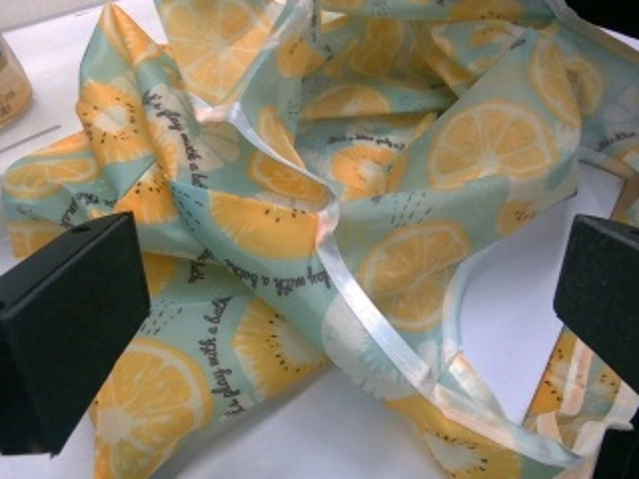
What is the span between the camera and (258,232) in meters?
0.144

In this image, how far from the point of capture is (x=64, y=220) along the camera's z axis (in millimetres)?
159

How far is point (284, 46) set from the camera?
17.3cm

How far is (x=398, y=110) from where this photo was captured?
263 millimetres

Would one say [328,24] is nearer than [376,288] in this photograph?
No

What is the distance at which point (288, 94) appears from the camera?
182 millimetres

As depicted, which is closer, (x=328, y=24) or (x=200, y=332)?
(x=200, y=332)

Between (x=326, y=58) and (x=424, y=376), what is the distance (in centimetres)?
19.1

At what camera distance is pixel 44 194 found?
0.157m

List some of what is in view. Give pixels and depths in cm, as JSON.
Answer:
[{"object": "bag", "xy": [348, 150], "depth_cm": 25.1}]

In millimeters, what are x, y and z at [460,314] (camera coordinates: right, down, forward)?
(62, 33, 191)

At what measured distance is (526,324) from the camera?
19.2 centimetres

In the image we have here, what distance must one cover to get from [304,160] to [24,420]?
196mm

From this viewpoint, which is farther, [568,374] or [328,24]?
[328,24]

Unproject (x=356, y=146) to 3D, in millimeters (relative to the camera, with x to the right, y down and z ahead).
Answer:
(22, -55, 255)

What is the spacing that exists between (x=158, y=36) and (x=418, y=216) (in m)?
0.267

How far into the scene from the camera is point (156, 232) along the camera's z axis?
0.151 m

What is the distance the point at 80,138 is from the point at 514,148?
175 millimetres
